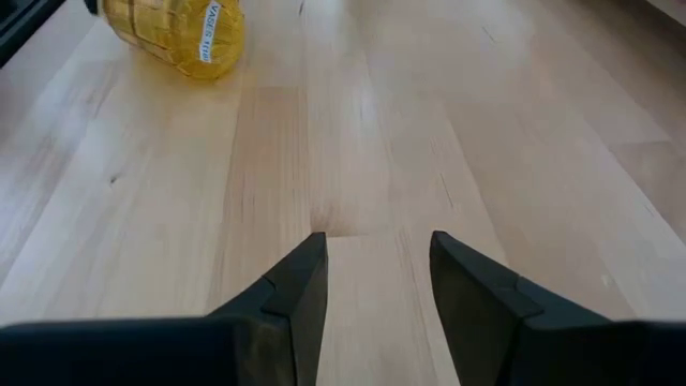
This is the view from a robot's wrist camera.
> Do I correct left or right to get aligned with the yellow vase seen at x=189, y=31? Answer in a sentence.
The lateral correction needed for the yellow vase seen at x=189, y=31 is to the left.
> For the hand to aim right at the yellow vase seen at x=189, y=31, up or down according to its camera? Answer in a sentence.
To aim directly at the yellow vase seen at x=189, y=31, the end effector must shift, in its own camera frame, up.
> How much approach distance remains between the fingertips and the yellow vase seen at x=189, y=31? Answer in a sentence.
The approach-axis offset between the TCP and the yellow vase seen at x=189, y=31 is 5.9 inches.
